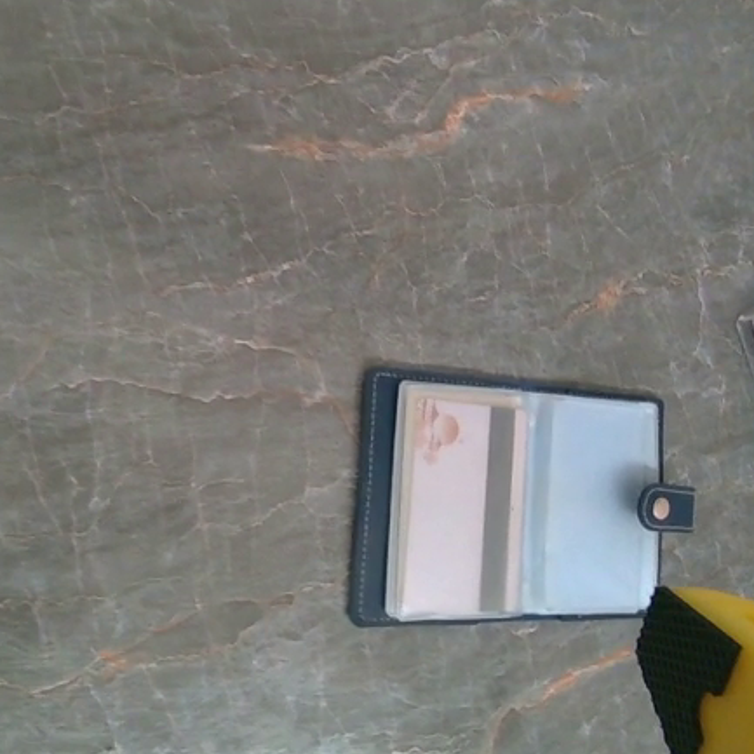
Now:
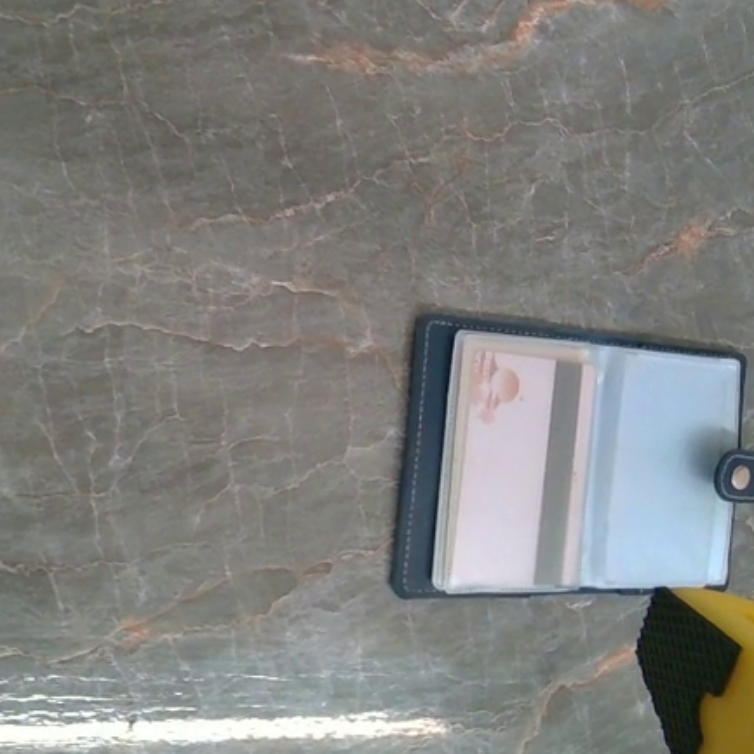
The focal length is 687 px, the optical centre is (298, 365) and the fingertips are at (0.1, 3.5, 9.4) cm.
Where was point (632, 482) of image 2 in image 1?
[566, 515]
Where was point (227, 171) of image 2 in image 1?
[194, 245]
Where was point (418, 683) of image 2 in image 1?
[377, 708]
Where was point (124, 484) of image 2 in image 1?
[103, 524]
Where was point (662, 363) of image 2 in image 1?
[587, 407]
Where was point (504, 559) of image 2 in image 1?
[451, 589]
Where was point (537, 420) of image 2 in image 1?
[476, 460]
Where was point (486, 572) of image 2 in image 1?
[435, 600]
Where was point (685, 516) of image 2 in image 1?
[615, 545]
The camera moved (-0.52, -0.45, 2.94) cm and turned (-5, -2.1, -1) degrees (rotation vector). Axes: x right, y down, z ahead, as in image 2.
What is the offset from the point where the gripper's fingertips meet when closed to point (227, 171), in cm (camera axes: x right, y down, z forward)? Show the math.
Same point in image 1: (194, 245)
Lens distortion: small
Corrected for the turn = (194, 245) rotated by (5, 2.1, 1) degrees = (221, 181)
Parallax in y = 181 − 171 = 10 px
Pixels from centre = 181 − 365 = -184 px
Depth = (focal length × move down − pixels from centre × move ahead) ÷ parallax = (687 × (-0.45) − (-184) × 2.94) ÷ 10 = (-309.15 − (-540.96)) ÷ 10 = 231.81 ÷ 10 = 23.2 cm
Right of the camera = (x − centre x) × depth ÷ focal length = (227 − 298) × 23.2 ÷ 687 = -2.4 cm
Down from the camera = (y − centre y) × depth ÷ focal length = (171 − 365) × 23.2 ÷ 687 = -6.6 cm
From the fingertips = (right, down, depth) − fingertips = (-2.4, -6.6, 23.2) − (0.1, 3.5, 9.4) = (-2.5, -10.1, 13.8) cm
Would closing now pinch that exact spot? no
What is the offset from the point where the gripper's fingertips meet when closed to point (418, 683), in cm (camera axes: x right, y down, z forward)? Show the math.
Same point in image 1: (377, 708)
Lens distortion: small
Corrected for the turn = (377, 708) rotated by (5, 2.1, 1) degrees = (394, 639)
Parallax in y = 639 − 683 = -44 px
Pixels from centre = 639 − 365 = 274 px
Depth = (focal length × move down − pixels from centre × move ahead) ÷ parallax = (687 × (-0.45) − 274 × 2.94) ÷ (-44) = (-309.15 − 805.56) ÷ (-44) = -1114.71 ÷ (-44) = 25.3 cm
Right of the camera = (x − centre x) × depth ÷ focal length = (418 − 298) × 25.3 ÷ 687 = 4.4 cm
Down from the camera = (y − centre y) × depth ÷ focal length = (683 − 365) × 25.3 ÷ 687 = 11.7 cm
From the fingertips = (right, down, depth) − fingertips = (4.4, 11.7, 25.3) − (0.1, 3.5, 9.4) = (4.3, 8.2, 15.9) cm
Would closing now pinch that exact spot? no
